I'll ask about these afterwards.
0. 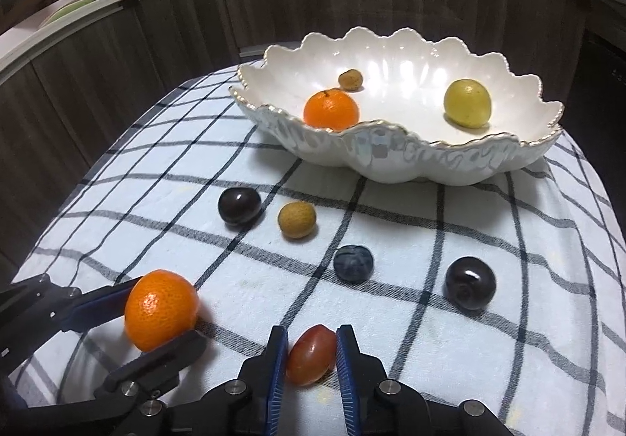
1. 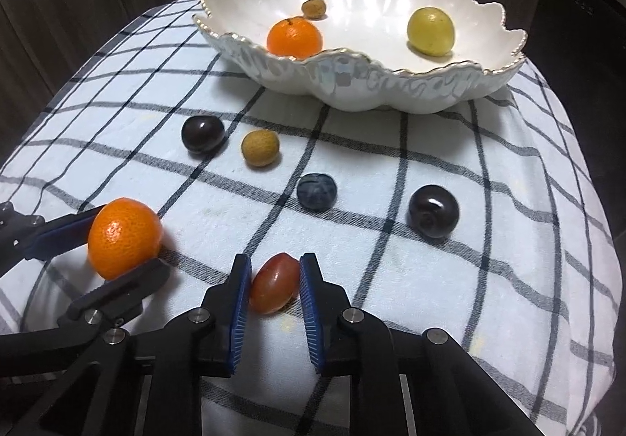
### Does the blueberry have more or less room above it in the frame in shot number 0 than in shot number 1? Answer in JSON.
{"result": "more"}

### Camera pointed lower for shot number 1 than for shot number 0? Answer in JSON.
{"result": "yes"}

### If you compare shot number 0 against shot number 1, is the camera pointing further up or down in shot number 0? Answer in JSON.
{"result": "up"}

